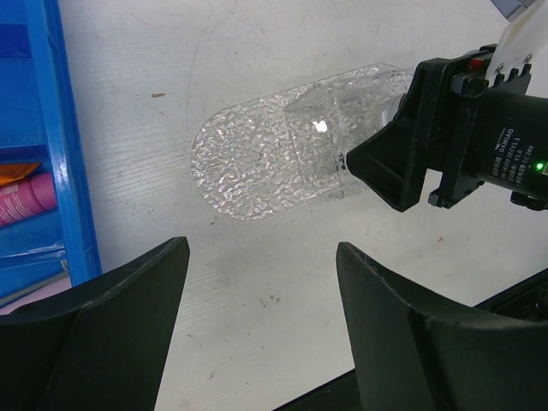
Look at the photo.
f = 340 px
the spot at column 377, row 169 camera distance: 26.2 centimetres
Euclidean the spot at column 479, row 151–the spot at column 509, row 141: 1.7 centimetres
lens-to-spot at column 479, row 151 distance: 20.2 centimetres
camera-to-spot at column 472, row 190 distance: 23.8 centimetres
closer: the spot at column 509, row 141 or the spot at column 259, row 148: The spot at column 509, row 141
